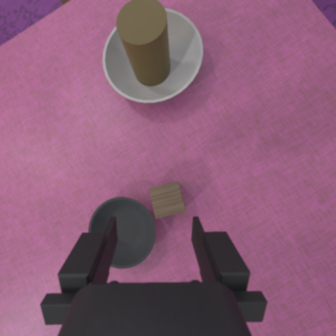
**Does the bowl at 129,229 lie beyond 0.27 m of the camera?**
Nope.

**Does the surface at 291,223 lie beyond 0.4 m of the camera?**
Nope.

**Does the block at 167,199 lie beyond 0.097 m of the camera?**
Yep.

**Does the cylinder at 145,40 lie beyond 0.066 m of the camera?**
Yep.

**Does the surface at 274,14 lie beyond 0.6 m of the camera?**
Nope.

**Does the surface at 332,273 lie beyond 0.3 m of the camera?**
Nope.

